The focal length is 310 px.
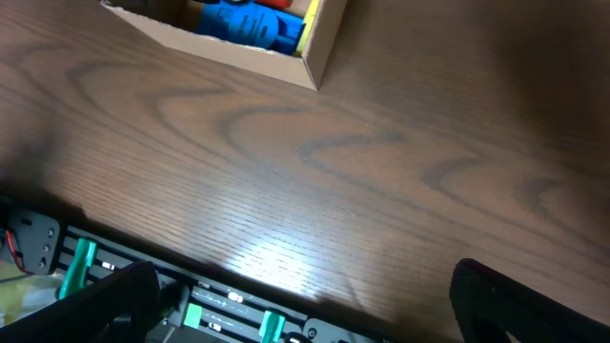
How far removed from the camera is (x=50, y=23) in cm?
38.5

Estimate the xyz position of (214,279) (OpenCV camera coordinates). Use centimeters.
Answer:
(-9.6, 12.0, 33.8)

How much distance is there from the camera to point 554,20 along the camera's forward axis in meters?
0.305

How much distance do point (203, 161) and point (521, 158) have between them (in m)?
0.339

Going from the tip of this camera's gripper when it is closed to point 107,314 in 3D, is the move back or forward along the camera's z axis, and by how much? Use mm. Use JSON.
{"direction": "back", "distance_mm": 22}

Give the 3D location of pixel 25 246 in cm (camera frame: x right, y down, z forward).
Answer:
(-32.7, 9.0, 36.1)

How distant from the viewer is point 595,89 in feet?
0.985

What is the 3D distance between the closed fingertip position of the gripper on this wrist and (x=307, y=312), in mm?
263

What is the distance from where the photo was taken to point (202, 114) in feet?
1.172

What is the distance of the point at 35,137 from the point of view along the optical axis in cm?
39.0

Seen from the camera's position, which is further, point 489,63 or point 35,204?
point 35,204

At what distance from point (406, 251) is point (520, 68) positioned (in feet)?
0.720

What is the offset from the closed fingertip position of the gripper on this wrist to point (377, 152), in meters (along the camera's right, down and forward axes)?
(0.081, -0.053, 0.235)

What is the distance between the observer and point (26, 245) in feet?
1.184

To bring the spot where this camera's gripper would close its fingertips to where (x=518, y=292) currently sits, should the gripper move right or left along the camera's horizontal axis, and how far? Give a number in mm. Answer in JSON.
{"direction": "right", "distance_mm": 48}

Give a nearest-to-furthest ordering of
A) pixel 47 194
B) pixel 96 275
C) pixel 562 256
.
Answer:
pixel 562 256 < pixel 96 275 < pixel 47 194

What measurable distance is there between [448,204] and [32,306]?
485 millimetres

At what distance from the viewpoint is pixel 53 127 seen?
38.6 cm

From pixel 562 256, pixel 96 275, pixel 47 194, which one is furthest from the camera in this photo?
pixel 47 194

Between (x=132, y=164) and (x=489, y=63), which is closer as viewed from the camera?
(x=489, y=63)

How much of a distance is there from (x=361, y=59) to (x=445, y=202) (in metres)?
0.175

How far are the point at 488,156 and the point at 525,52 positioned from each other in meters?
0.110

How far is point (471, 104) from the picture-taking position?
316mm

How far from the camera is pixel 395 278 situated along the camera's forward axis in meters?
0.327

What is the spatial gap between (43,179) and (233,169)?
25.4 cm

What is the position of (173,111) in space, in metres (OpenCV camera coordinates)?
(-0.151, -0.068, 0.362)

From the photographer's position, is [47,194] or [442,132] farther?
[47,194]
